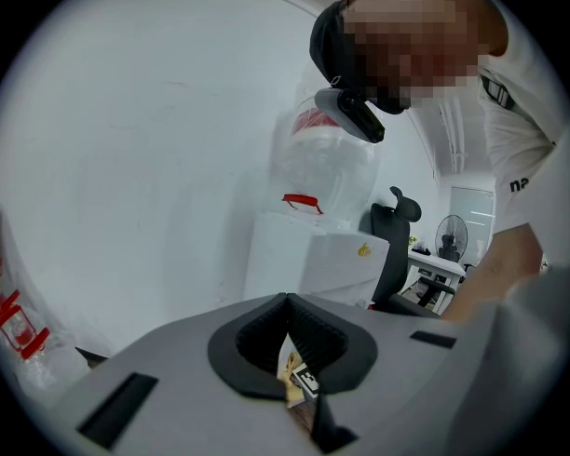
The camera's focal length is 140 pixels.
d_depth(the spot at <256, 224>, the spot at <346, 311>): 30.1 centimeters
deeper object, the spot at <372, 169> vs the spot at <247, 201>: the spot at <247, 201>
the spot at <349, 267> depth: 22.8 centimeters
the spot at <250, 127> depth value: 35.4 centimeters
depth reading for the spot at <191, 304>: 35.7 centimeters
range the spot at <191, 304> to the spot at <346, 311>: 46.9 centimeters
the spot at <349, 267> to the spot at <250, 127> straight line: 44.0 centimeters
